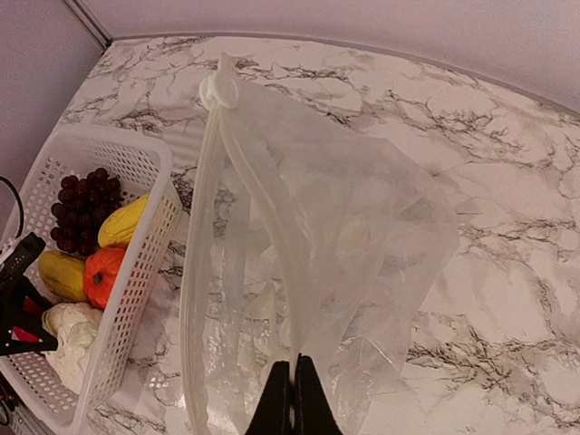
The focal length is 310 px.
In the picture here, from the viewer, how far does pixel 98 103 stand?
52.1 centimetres

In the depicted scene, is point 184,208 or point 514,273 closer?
point 514,273

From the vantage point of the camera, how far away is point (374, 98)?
1.261ft

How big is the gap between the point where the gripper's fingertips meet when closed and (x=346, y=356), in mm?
246

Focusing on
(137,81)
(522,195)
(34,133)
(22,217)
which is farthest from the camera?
(34,133)

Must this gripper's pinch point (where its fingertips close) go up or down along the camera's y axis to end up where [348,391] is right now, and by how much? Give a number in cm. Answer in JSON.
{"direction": "down", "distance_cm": 13.6}

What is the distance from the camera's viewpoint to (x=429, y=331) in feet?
0.924

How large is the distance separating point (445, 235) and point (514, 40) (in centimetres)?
29.1

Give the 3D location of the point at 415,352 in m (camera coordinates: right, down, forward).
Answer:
(0.135, 0.139, 0.278)

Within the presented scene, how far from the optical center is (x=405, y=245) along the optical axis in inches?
14.23

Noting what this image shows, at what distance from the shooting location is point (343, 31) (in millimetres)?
428

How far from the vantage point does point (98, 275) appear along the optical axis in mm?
319

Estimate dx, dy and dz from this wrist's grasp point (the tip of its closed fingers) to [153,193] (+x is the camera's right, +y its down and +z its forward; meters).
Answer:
(-0.124, -0.072, 0.187)

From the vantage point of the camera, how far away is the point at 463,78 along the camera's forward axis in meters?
0.367

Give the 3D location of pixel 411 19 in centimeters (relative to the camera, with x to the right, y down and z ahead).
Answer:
(18.2, -27.4, 35.4)

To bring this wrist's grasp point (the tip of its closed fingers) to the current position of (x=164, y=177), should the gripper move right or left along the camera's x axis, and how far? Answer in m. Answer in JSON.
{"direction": "left", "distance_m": 0.114}

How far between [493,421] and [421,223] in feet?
0.837

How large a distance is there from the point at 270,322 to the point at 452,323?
8.21 inches

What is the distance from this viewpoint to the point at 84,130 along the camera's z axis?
1.135 feet

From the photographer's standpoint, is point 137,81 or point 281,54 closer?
point 281,54

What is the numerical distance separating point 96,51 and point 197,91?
445mm

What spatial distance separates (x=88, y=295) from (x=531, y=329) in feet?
1.684

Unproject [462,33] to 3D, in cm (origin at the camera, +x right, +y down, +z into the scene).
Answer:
(24.9, -25.2, 33.3)

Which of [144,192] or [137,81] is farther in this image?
[137,81]

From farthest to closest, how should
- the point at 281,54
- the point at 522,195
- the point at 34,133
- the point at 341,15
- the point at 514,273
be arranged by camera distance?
1. the point at 34,133
2. the point at 281,54
3. the point at 341,15
4. the point at 522,195
5. the point at 514,273

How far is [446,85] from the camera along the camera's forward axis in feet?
1.210

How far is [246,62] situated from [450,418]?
21.80 inches
